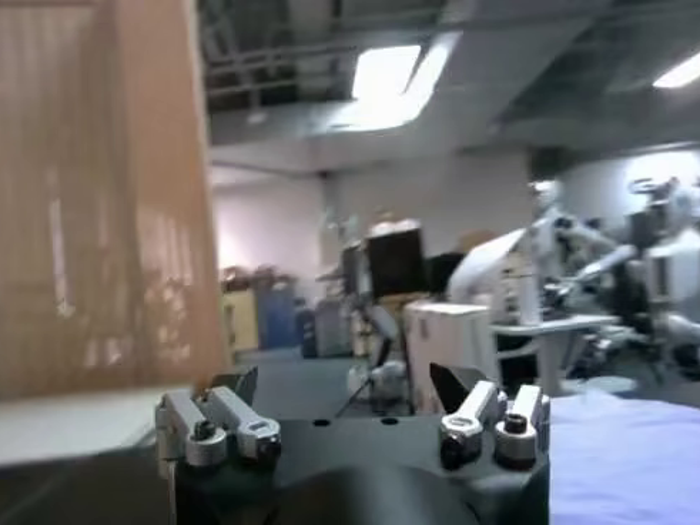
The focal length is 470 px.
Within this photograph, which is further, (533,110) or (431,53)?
(533,110)

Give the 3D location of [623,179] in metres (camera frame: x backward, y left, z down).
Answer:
(-4.300, -2.448, -0.746)

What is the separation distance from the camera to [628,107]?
428.3cm

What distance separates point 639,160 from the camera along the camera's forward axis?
428.9 cm

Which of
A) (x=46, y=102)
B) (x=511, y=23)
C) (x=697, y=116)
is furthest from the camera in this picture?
(x=697, y=116)

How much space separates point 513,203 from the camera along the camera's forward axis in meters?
4.37

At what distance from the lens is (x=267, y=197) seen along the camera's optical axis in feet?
14.71

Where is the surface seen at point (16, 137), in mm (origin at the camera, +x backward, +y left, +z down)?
(-987, 735, -274)

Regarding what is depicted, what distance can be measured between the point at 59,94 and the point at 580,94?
4.42 m

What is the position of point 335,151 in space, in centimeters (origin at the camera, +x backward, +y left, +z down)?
(-445.5, 14.3, -104.8)

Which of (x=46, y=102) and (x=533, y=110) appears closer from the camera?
(x=46, y=102)

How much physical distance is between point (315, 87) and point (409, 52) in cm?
82.4

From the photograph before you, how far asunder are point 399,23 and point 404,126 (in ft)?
4.13

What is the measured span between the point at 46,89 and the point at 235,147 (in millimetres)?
3531

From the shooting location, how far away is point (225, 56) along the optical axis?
337.9 centimetres

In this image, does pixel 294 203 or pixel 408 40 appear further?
pixel 294 203

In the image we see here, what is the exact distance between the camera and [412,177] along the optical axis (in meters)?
4.43

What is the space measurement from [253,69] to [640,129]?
134.91 inches

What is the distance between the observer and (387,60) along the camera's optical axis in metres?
3.57

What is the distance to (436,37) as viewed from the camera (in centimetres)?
338.4

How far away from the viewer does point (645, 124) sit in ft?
14.03

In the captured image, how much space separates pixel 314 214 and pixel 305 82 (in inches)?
48.13

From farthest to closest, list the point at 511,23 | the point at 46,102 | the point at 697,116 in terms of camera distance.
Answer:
the point at 697,116 → the point at 511,23 → the point at 46,102
